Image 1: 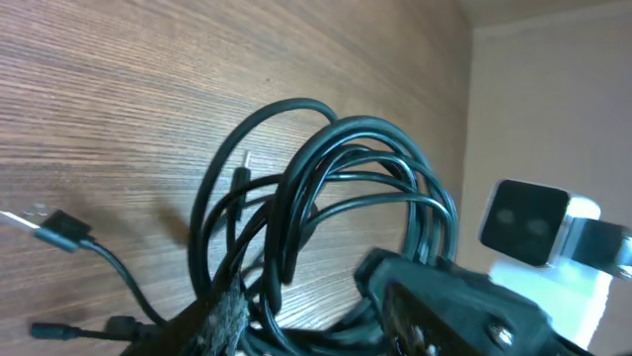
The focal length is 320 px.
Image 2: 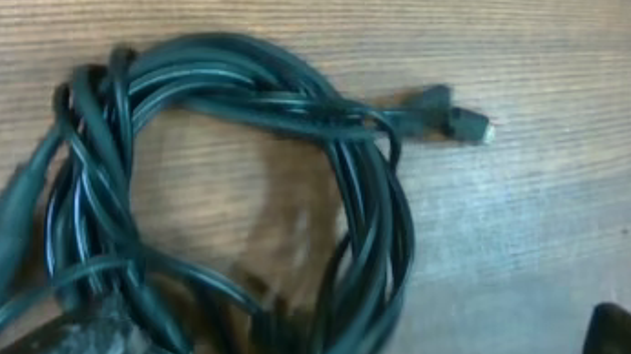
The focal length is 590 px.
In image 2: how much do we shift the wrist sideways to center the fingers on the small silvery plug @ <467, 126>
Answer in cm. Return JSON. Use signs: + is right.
{"right_cm": 3.3}
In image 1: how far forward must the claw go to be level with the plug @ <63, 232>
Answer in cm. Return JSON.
{"value_cm": 7.3}
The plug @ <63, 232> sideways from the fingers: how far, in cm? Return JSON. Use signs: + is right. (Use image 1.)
{"right_cm": -13.9}
